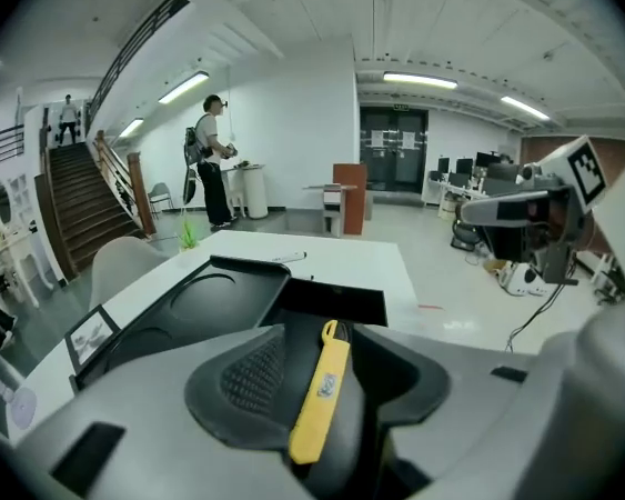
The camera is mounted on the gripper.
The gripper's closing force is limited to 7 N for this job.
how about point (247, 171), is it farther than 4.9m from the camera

No.

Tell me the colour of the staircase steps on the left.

The staircase steps are dark brown.

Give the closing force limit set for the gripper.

7 N

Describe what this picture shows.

A gripper holds a yellow utility knife near a white table with a black tray, in a bright indoor space with a staircase, a standing person wearing a backpack, and desks with monitors.

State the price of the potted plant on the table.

I can't tell what the plant cost from a photo.

